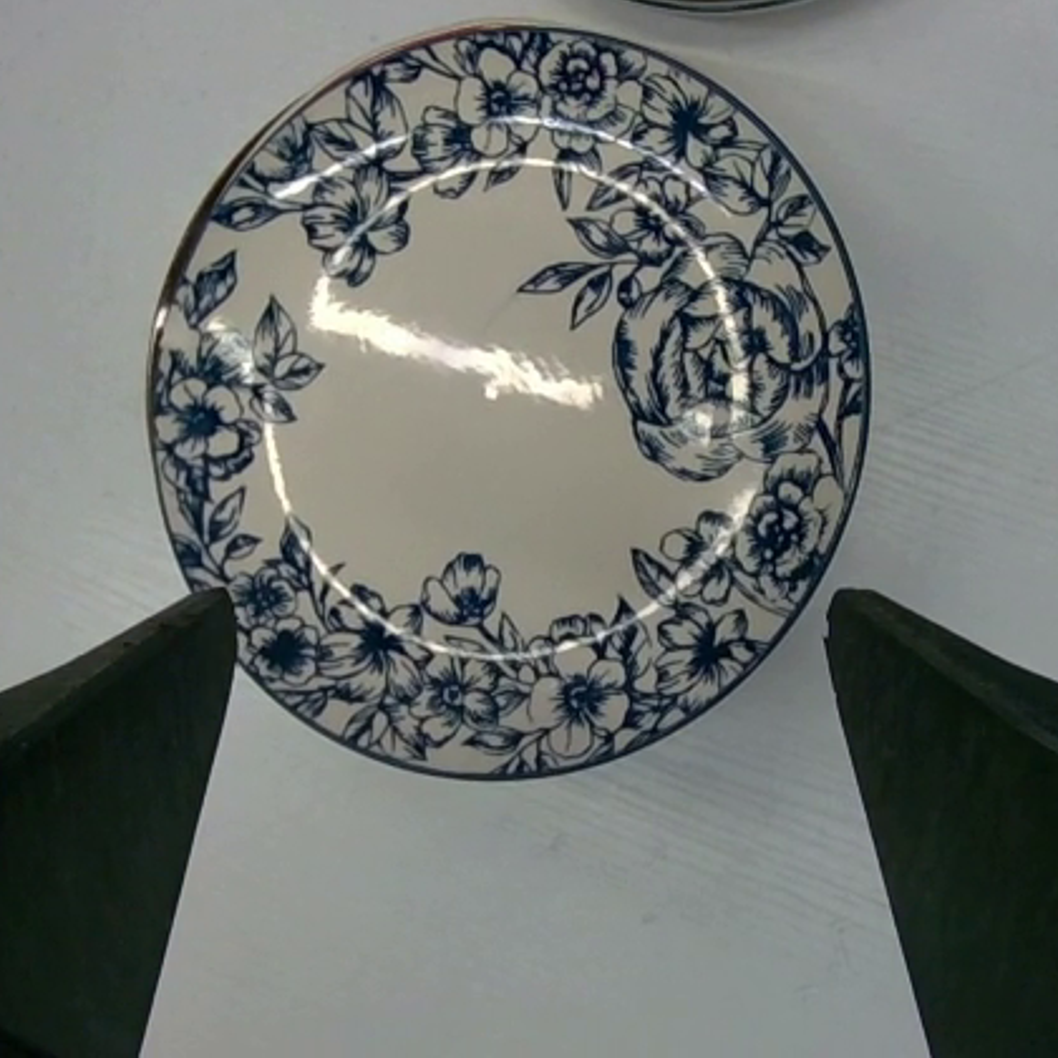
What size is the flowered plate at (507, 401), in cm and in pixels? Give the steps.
True size ≈ 21.1 cm
Edges: (508, 26), (508, 777)
Apparent size = 777 - 26 = 751 px
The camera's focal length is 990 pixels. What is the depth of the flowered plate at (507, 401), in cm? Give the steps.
Distance = focal length × true size / apparent size = 990 × 21.1 / 751 = 27.8 cm
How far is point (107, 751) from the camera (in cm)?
10.5
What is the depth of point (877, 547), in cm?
32.1
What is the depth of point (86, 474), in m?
0.389
